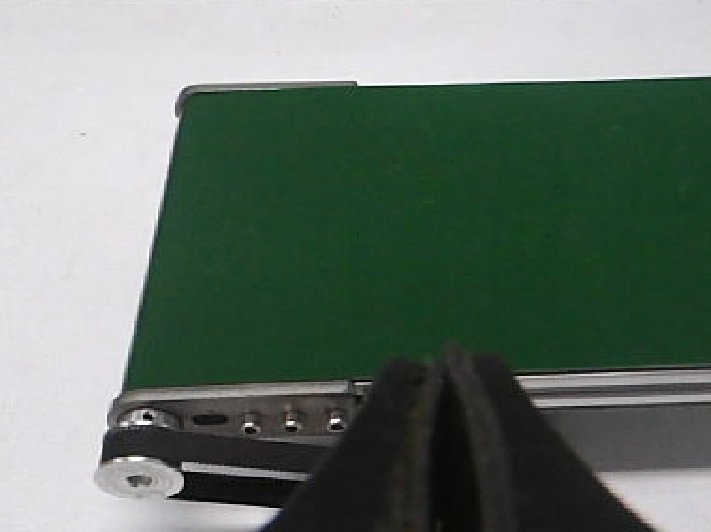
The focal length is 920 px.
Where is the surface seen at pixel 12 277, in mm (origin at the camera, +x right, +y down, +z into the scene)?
(-155, 4, 440)

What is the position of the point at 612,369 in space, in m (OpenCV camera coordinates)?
(0.087, 0.035, 0.312)

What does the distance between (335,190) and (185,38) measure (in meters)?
0.221

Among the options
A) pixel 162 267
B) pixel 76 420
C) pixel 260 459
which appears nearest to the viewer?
pixel 260 459

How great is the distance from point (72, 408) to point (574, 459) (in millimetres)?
341

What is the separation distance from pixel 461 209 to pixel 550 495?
0.943 feet

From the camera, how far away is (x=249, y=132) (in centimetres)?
39.5

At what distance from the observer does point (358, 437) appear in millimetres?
91

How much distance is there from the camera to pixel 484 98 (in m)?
0.401

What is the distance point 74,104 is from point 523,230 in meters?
0.279

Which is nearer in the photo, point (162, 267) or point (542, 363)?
point (542, 363)

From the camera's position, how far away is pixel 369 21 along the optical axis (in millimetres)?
549

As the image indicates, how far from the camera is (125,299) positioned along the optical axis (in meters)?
0.429

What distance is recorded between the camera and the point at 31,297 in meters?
0.433

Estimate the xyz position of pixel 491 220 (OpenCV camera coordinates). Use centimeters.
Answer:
(5.3, -1.7, 35.7)

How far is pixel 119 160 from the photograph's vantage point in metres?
0.485

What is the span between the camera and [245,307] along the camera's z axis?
0.338 meters

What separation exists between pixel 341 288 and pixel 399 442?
0.826 feet

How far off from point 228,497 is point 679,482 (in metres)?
0.171

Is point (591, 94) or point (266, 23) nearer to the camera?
point (591, 94)

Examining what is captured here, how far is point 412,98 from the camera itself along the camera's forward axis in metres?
0.403

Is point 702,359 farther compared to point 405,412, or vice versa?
point 702,359

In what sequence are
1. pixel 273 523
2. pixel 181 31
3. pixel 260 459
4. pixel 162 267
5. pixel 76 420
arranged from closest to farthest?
pixel 273 523
pixel 260 459
pixel 162 267
pixel 76 420
pixel 181 31
